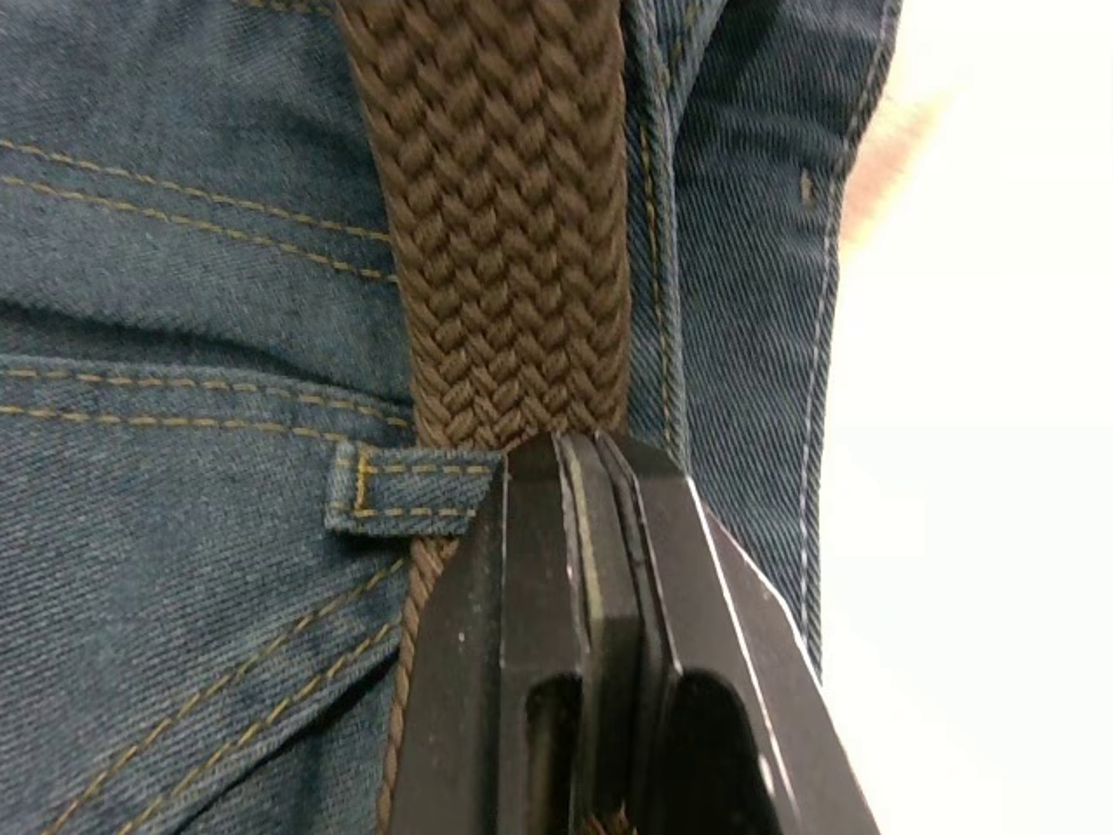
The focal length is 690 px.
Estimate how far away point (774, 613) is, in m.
0.061
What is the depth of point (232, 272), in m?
0.095
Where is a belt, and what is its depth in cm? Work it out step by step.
Pixel: (486, 209)
Edges: (390, 226), (625, 220)
Span in pixels = √((625 − 390)² + (226 − 220)²) = 235 px
True span ≈ 2.8 cm
Distance from the camera = focal length × true span / span in pixels = 690 × 2.8 / 235 = 8.2 cm
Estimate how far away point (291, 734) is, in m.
0.080
